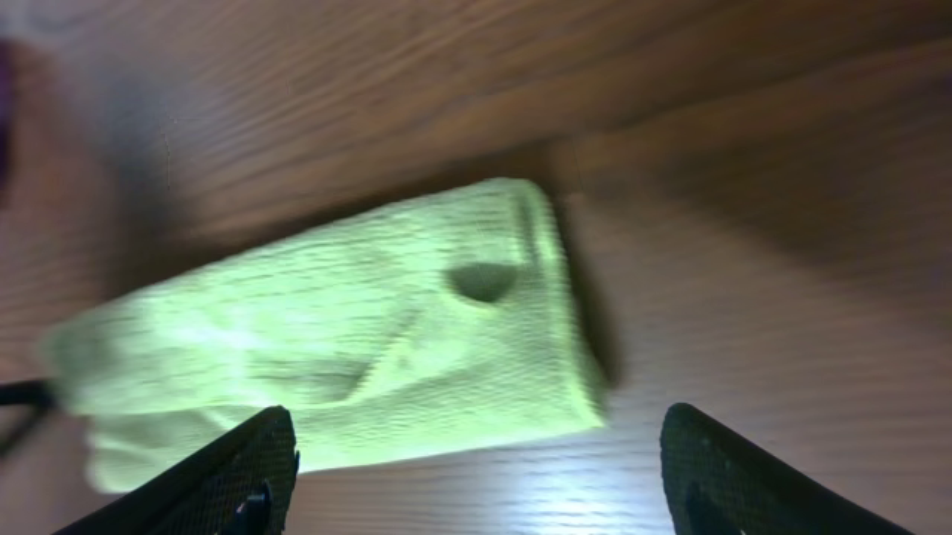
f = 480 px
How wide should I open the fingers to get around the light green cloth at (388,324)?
10.0 centimeters.
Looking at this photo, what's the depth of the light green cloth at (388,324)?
18.9 centimeters.
